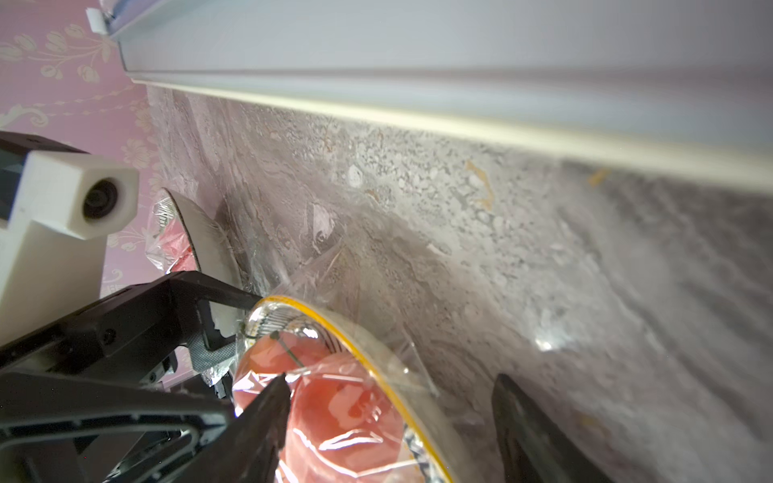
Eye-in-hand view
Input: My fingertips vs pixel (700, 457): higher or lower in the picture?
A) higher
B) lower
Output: A) higher
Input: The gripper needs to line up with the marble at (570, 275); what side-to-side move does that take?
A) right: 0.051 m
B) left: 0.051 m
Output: A) right: 0.051 m
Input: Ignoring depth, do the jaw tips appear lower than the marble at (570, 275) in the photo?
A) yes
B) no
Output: A) yes
